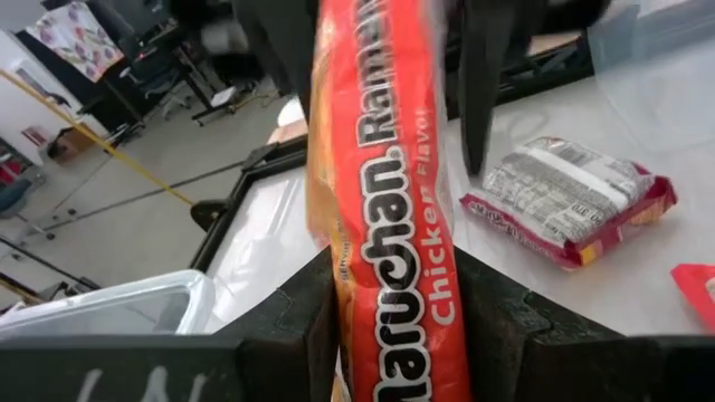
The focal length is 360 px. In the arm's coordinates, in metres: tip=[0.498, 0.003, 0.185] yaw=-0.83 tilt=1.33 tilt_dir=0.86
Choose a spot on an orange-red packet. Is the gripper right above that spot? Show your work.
Orange-red packet: pixel (384, 223)
Spot straight below the gripper: (393, 267)
Error right in the image: about 0.009 m (as if seen from straight overhead; perspective puts the point's pixel left of the landing spot)
Error up in the image: about -0.017 m (as if seen from straight overhead; perspective puts the point's pixel above the landing spot)
Image right, in the arm's axes = (cos(yaw), sin(yaw)) = (cos(-0.83), sin(-0.83)) = (0.675, -0.738)
Image up, in the arm's axes = (-sin(yaw), cos(yaw)) = (0.738, 0.675)
Move = error right * image right + error up * image up = 0.009 * (0.675, -0.738) + (-0.017) * (0.738, 0.675) = (-0.006, -0.018) m
Target = tip + move = (0.498, 0.003) + (-0.006, -0.018) = (0.492, -0.015) m
Distance to move = sqrt((-0.006)^2 + (-0.018)^2) = 0.019 m
Lined up (within 0.02 m)? 0.019 < 0.02, so yes
